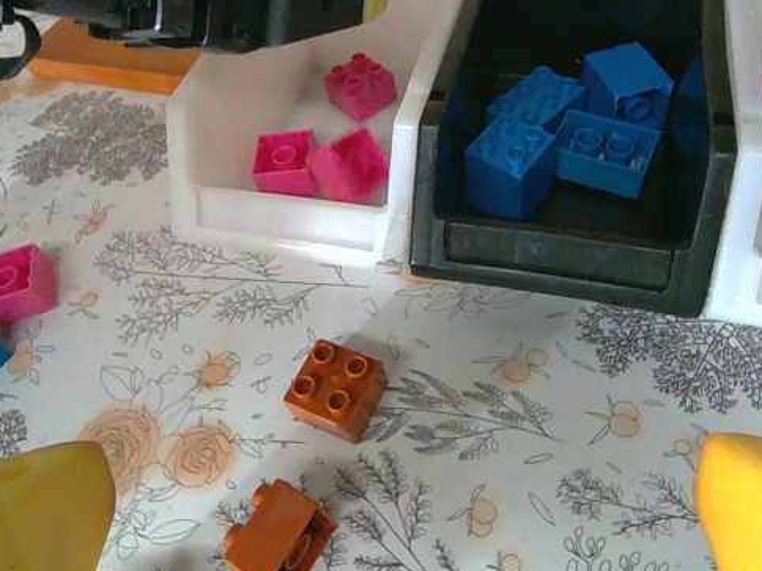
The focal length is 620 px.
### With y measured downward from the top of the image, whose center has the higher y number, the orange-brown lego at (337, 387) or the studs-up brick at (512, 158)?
the orange-brown lego

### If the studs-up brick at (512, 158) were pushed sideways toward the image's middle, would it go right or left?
left

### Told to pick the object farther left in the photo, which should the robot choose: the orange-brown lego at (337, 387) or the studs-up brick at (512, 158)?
the orange-brown lego

